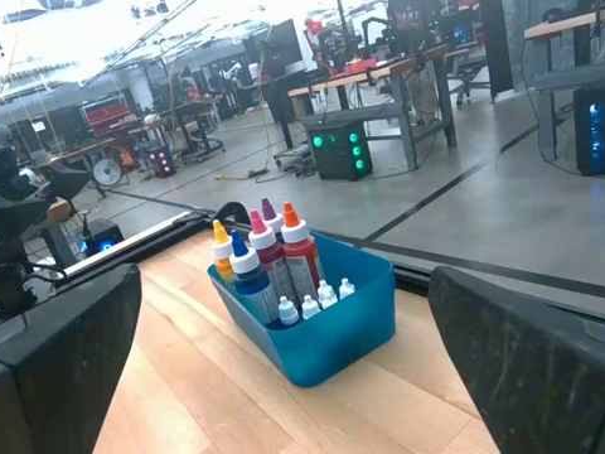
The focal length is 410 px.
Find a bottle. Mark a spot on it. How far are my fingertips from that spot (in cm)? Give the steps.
Where the fingertips would meet: at (286, 298), depth ≈ 10.9 cm
Bottle: at (251, 279), depth ≈ 37.6 cm
Ahead = object depth - fingertip depth = 37.6 - 10.9 = 26.7 cm
Right of the fingertips ≈ -0.6 cm
Down from the fingertips ≈ 2.8 cm
Straight-line distance = √(ahead² + right² + down²) = √(26.7² + (-0.6)² + 2.8²) = 26.9 cm
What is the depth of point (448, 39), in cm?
322.2
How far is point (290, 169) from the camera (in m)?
3.989
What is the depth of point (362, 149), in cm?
314.3
